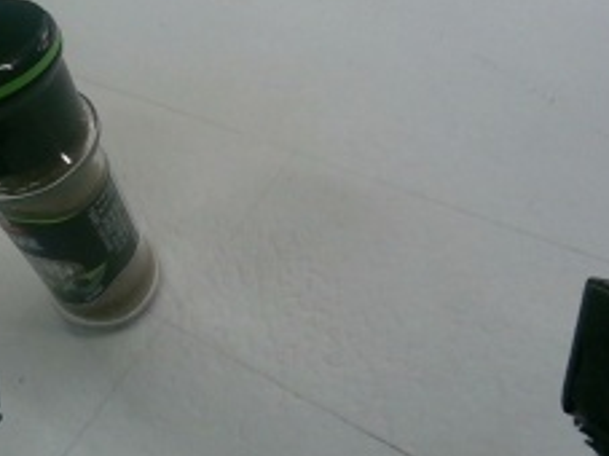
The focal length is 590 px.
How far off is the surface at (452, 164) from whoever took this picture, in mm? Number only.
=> 242
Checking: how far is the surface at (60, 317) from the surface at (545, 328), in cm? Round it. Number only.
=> 17
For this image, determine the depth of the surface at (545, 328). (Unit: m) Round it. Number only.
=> 0.20
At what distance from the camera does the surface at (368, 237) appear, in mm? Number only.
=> 223
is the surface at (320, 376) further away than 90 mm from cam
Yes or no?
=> Yes
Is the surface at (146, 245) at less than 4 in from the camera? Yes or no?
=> No
